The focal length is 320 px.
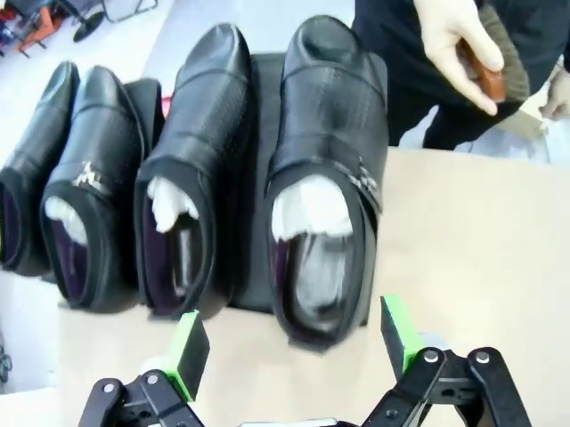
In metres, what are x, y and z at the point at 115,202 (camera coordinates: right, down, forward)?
(-0.152, -0.015, 0.261)

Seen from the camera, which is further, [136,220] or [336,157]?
[136,220]

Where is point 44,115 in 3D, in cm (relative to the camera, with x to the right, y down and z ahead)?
(-28.6, -12.4, 29.4)

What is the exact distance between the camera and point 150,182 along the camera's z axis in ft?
0.749

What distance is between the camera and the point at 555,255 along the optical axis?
29.6cm

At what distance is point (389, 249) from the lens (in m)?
0.346

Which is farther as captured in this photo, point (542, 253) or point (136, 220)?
point (542, 253)

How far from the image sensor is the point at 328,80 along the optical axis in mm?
231

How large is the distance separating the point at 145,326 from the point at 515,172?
0.516m

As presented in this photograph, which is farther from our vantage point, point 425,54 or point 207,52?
point 425,54

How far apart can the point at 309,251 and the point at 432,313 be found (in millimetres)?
195

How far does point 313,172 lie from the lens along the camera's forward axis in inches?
7.74

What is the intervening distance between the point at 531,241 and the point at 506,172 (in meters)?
0.091

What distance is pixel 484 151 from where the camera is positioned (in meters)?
1.229

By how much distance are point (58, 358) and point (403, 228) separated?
55.8 centimetres

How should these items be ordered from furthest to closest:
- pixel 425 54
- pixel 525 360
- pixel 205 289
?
pixel 425 54
pixel 525 360
pixel 205 289

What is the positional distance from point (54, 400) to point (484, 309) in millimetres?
1938

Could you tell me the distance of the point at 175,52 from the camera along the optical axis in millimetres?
1718

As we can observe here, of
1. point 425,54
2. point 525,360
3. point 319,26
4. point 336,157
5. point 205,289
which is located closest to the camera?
point 336,157

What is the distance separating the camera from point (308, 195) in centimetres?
20.5

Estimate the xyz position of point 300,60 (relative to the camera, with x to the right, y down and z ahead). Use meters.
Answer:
(0.012, -0.132, 0.247)

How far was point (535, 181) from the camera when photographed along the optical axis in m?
0.320

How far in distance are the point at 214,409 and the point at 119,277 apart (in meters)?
0.209
